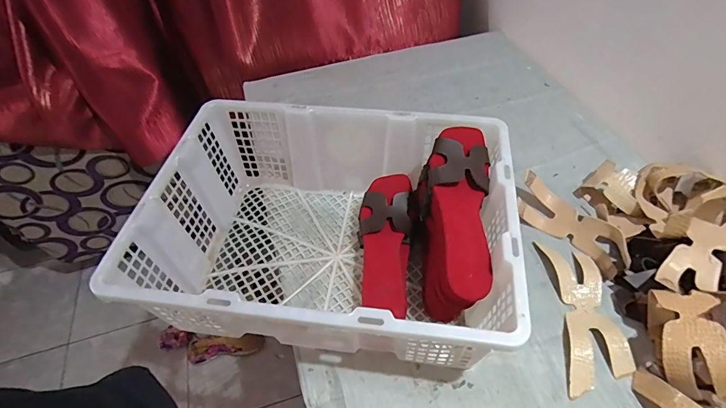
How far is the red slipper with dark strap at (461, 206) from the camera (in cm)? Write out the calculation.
Edge pixels: (461, 127), (466, 306)
Real size: about 23.6 cm
Size in pixels = sqrt((466 - 461)^2 + (306 - 127)^2) = 179 px
Focal length: about 400 px
Depth = focal length * real size / size in pixels = 400 * 23.6 / 179 = 52.7 cm
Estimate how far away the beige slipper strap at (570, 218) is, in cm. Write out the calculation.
Edge pixels: (525, 183), (630, 257)
Real size: about 20.4 cm
Size in pixels = sqrt((630 - 525)^2 + (257 - 183)^2) = 128 px
Depth = focal length * real size / size in pixels = 400 * 20.4 / 128 = 63.7 cm
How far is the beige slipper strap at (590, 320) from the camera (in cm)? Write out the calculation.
Edge pixels: (536, 241), (572, 399)
Real size: about 22.7 cm
Size in pixels = sqrt((572 - 536)^2 + (399 - 241)^2) = 162 px
Depth = focal length * real size / size in pixels = 400 * 22.7 / 162 = 56.0 cm
